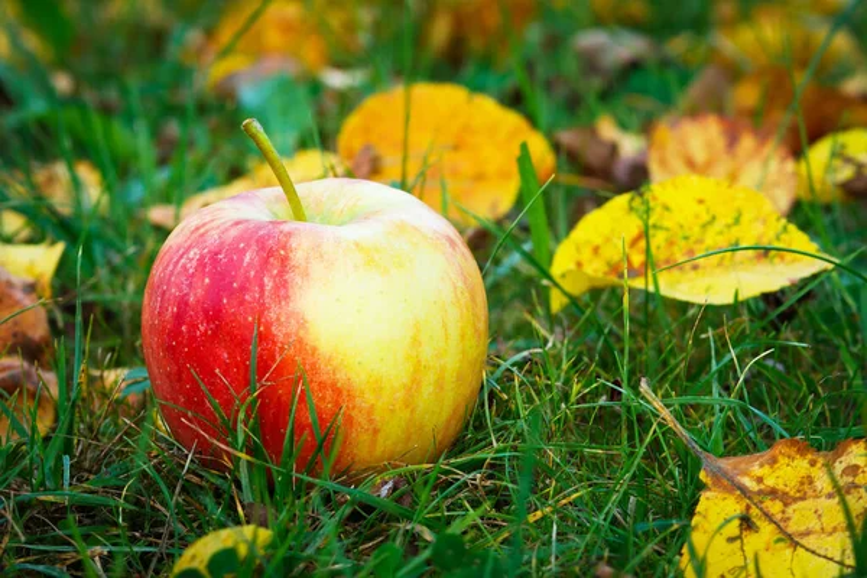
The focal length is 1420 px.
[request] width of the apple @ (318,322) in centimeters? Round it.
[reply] 7cm.
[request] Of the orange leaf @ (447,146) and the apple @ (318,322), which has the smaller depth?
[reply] The apple.
